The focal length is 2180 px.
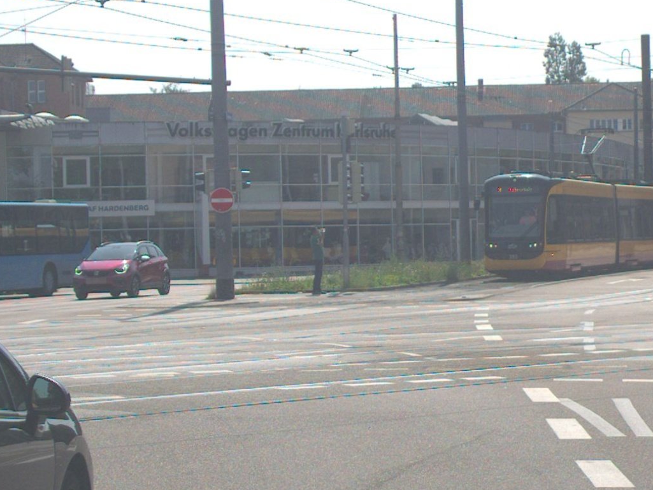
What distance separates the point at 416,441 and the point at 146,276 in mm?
43853

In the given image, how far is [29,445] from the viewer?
7.89 meters

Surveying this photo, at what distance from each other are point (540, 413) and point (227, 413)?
8.74 feet

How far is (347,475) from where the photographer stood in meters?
14.3

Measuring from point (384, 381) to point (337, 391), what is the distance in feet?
4.75

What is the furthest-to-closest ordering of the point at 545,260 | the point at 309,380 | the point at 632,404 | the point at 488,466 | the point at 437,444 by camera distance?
the point at 545,260, the point at 309,380, the point at 632,404, the point at 437,444, the point at 488,466

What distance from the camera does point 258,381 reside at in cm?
2253

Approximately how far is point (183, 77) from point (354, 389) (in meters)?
33.6

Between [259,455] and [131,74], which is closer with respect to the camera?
[259,455]

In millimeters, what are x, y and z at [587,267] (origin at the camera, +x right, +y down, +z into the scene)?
(8584, 744, 71441)

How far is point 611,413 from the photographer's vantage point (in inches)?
731

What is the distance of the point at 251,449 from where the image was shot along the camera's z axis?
52.6 feet

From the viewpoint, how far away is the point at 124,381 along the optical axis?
76.3 feet

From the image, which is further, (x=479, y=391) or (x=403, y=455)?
(x=479, y=391)

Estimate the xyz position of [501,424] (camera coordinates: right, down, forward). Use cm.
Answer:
(142, 145, 1770)

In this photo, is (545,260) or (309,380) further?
(545,260)

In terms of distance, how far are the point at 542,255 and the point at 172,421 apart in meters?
51.6

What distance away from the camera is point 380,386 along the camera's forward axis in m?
21.5

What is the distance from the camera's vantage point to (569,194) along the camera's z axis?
69.5 meters

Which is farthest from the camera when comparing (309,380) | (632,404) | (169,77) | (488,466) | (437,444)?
(169,77)

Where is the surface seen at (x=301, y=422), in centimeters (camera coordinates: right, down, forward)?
(-20, 144, 1786)

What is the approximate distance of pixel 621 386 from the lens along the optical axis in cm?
2130

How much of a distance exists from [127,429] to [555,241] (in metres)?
52.2
